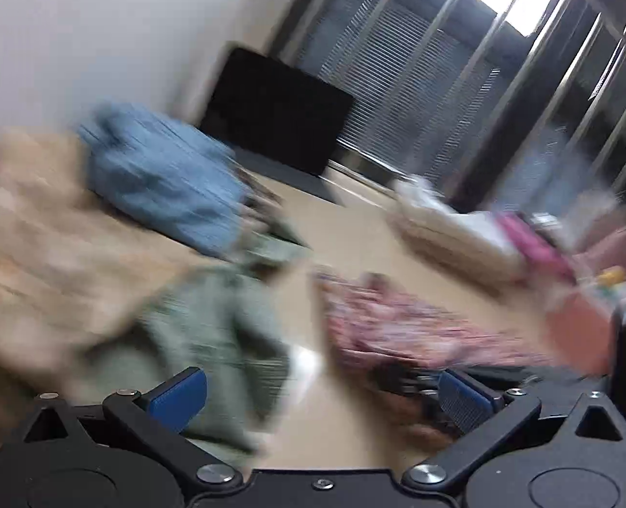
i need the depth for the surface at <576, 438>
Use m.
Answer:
0.056 meters
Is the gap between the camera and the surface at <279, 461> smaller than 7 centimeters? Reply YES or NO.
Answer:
NO
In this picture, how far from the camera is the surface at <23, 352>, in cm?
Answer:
11.5 centimeters
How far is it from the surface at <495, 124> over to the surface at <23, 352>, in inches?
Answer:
38.8 inches
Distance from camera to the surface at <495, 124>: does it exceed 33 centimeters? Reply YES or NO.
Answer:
YES
